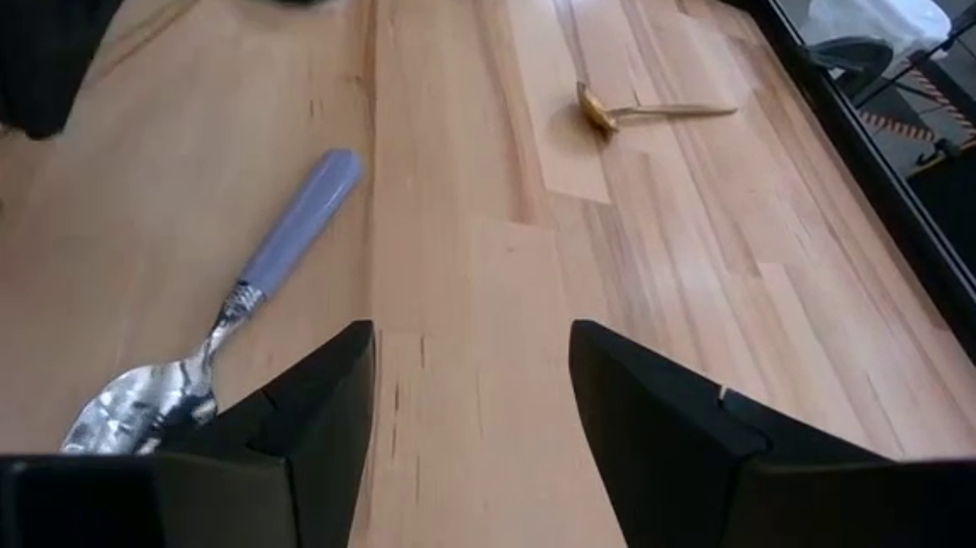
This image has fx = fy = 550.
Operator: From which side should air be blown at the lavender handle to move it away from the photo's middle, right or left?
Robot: right
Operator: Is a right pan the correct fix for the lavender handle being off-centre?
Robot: no
